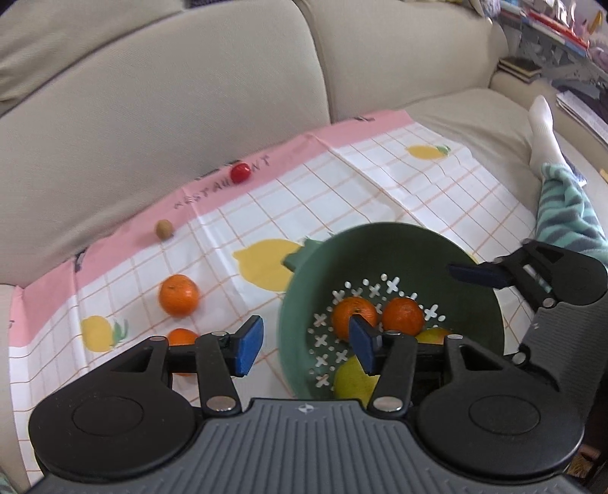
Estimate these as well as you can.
Estimate the camera's range to the green colander bowl at x=399, y=251. Reply in plain English.

Seen from the camera, the green colander bowl at x=399, y=251 lies at a depth of 27.0 cm.

Based on this photo, what's the distance between the red fruit at x=239, y=173 and the spot at x=191, y=241? Reply in plain English.

The vector from the red fruit at x=239, y=173 to the spot at x=191, y=241 has a length of 12.7 cm.

Taking depth into account, what's the distance between the spot at x=526, y=125 and the spot at x=378, y=121? Reply in plain English.

The actual distance between the spot at x=526, y=125 and the spot at x=378, y=121 is close to 47.6 cm.

What's the range from the camera to the beige sofa at x=152, y=95? Reply in plain English.

The estimated depth of the beige sofa at x=152, y=95 from the camera is 34.7 cm.

Where in the image do you see a small brown fruit, and how far from the camera (in cm)?

x=164, y=229, 34.8 cm

